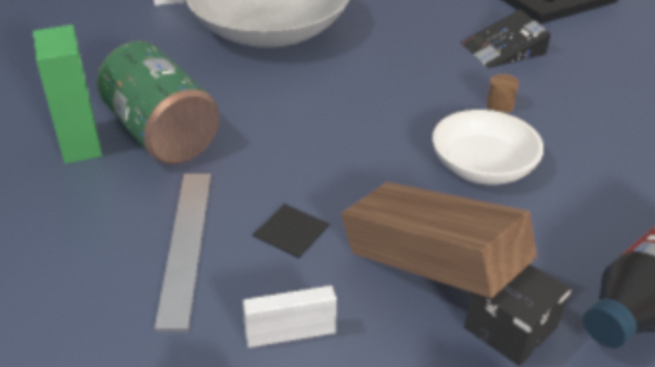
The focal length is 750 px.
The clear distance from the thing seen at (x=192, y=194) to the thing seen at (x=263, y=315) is 4.1 cm.
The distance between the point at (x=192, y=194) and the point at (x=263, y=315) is 17.3 cm.
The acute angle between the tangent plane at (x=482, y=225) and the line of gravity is 68 degrees.
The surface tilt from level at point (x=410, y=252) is 90 degrees.
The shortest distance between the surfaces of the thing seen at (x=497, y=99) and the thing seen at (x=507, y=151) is 3.4 cm.
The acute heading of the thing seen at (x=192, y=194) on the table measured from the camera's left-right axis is 89 degrees.
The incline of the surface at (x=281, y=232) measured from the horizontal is 0 degrees.
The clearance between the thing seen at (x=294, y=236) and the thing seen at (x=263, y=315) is 6.4 cm.
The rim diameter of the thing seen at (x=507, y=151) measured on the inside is 8.6 cm.
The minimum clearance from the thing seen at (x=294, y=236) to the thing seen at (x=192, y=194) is 4.1 cm.
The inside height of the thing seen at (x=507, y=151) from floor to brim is 1.8 cm.
